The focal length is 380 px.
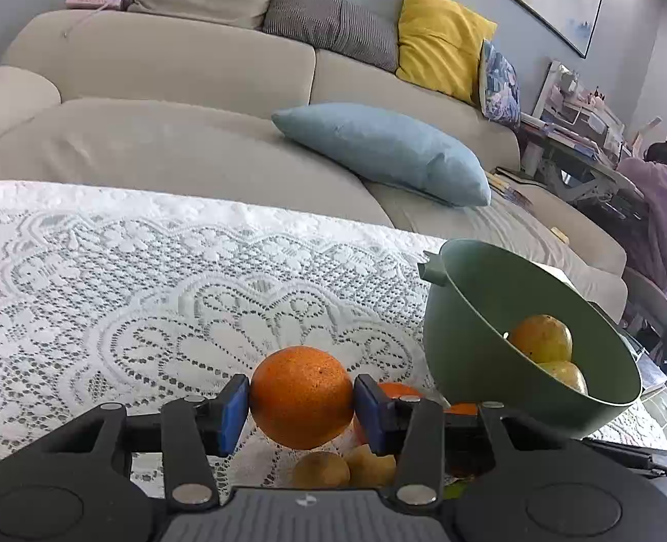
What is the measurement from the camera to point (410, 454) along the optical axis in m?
0.075

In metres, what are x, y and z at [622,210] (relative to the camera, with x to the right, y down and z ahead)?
(1.359, -0.304, 1.395)

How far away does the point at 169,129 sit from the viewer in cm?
59.8

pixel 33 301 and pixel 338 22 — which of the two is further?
pixel 338 22

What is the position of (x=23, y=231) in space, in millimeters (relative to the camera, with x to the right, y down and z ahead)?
(-274, -40, 257)

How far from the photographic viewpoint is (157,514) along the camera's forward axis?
0.050m

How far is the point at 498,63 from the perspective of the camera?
1289 millimetres

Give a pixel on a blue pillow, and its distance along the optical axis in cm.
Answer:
(381, 155), 70.5 cm

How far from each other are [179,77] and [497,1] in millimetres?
1379

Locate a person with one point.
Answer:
[662, 196]

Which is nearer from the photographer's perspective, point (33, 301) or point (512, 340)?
point (33, 301)

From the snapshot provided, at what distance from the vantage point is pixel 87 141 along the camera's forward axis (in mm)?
474

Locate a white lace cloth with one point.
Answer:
(48, 309)

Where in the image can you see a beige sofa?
(176, 104)

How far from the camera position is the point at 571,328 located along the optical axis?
1.024ft

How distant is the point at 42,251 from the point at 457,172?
67.4 centimetres

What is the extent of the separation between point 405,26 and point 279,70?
0.548m

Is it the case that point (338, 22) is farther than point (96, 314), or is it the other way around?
point (338, 22)

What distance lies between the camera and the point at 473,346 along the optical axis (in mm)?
208

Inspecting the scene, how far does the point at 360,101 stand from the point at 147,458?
4.035 ft

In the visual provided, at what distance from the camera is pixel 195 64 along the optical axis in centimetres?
94.4
